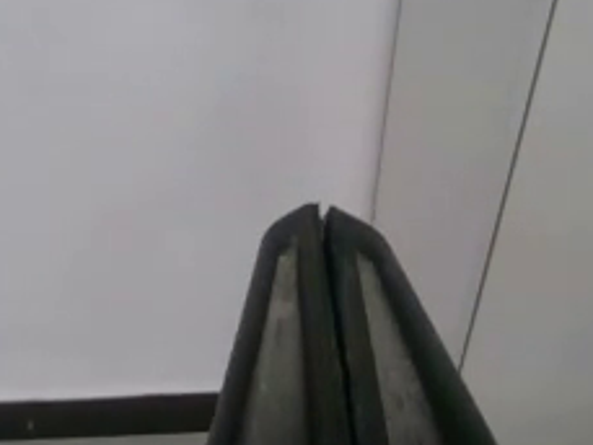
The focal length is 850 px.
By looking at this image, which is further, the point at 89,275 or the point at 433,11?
the point at 89,275

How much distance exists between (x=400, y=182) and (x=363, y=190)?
11.7cm

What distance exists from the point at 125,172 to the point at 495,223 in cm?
44.7

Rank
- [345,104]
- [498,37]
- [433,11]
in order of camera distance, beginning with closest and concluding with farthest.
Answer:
1. [498,37]
2. [433,11]
3. [345,104]

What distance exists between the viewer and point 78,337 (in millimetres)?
1035

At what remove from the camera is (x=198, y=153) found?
0.90 meters

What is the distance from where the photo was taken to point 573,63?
0.53 meters

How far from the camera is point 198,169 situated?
91.5cm

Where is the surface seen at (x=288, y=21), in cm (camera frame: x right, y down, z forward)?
(-1.1, -19.6, 83.3)

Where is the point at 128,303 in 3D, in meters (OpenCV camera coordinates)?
(-0.209, 0.100, 1.013)

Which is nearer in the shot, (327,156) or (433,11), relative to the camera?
(433,11)

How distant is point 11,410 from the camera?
3.532 ft

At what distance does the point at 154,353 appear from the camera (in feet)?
3.51

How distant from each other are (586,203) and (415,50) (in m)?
0.25

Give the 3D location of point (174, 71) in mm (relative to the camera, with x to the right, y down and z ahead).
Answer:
(-125, -151, 844)

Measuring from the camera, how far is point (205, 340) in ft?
3.52

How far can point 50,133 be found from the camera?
0.86 m

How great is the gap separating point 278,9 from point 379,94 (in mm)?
146

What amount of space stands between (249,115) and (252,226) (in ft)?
0.43

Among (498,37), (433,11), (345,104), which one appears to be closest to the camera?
(498,37)

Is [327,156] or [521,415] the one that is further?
[327,156]

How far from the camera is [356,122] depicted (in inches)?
35.86

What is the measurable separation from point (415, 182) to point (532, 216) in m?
0.20
